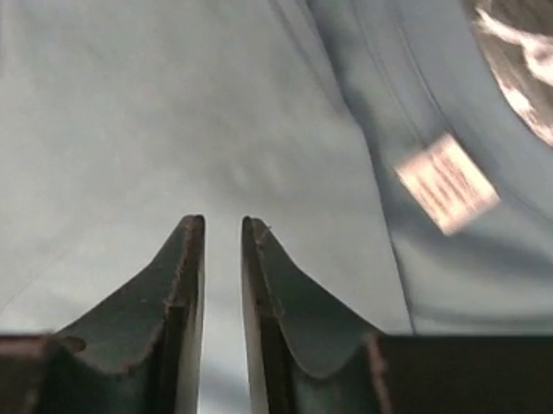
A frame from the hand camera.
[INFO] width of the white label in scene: 0.019 m.
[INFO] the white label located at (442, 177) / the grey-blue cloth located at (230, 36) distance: 0.079 m.
